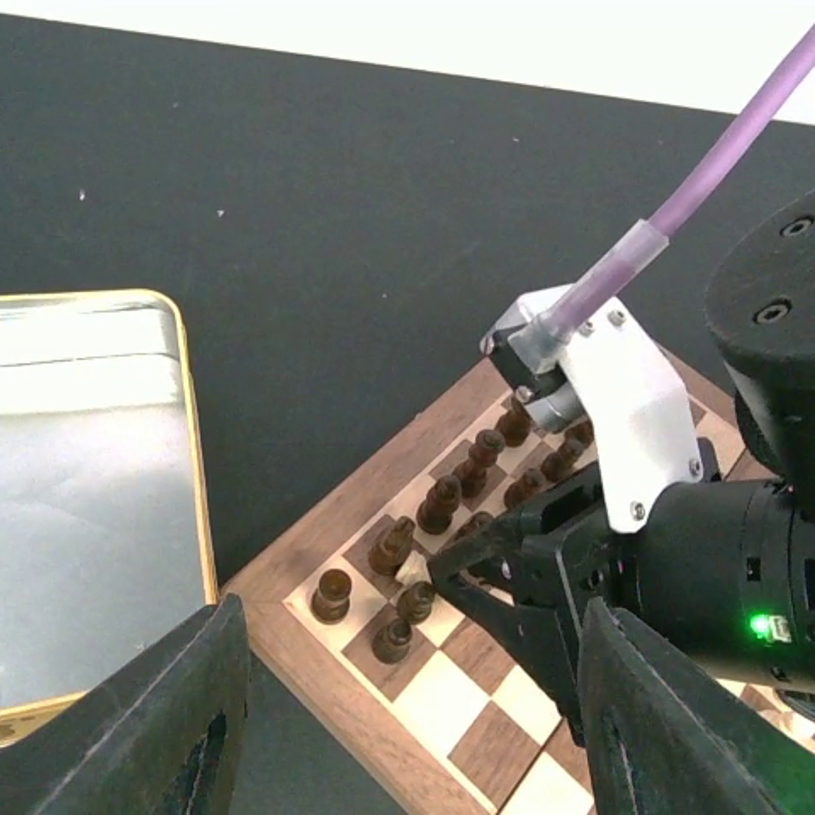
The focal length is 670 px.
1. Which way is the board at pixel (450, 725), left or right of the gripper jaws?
Right
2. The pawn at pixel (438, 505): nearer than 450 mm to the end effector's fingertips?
Yes
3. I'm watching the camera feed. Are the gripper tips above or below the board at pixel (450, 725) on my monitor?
Above
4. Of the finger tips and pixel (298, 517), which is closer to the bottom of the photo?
The finger tips
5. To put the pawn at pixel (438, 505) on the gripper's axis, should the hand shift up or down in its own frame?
Down
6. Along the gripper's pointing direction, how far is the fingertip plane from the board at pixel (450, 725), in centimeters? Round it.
Approximately 12 cm
